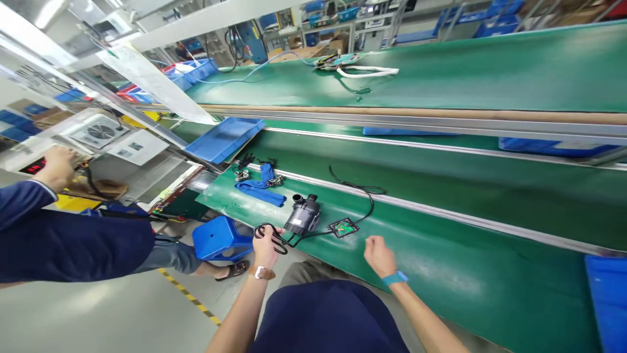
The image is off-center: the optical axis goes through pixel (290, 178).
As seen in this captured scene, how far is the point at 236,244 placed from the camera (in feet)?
3.62

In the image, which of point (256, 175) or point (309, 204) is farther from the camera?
point (256, 175)

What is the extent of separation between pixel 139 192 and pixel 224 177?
2.577 feet

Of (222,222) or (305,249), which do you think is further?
(222,222)

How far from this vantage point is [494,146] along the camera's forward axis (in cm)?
72.5

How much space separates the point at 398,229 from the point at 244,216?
68.8cm

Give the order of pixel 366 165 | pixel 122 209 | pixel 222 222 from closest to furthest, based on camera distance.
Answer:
pixel 366 165 → pixel 222 222 → pixel 122 209

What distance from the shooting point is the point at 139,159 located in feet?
3.88

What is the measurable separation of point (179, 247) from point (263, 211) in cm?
74.3

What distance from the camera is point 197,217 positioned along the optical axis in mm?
1252

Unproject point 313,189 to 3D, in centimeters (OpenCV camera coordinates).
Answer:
(11.6, 7.8, 78.6)

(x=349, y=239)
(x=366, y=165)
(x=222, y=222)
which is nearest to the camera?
(x=349, y=239)

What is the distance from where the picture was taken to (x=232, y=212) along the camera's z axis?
836 mm

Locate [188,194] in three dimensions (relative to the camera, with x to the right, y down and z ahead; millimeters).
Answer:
(-760, 157, 1140)

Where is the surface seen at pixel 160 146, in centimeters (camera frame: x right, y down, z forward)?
(-110.1, -35.9, 129.5)

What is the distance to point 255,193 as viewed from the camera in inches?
33.63

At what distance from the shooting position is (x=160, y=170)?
4.117 ft

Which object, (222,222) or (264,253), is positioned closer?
(264,253)

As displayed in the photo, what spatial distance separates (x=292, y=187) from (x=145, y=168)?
131.2 centimetres

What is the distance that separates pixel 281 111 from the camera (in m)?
0.42

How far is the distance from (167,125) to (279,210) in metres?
2.79

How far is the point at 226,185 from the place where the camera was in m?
0.96

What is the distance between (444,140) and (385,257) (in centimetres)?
82.9
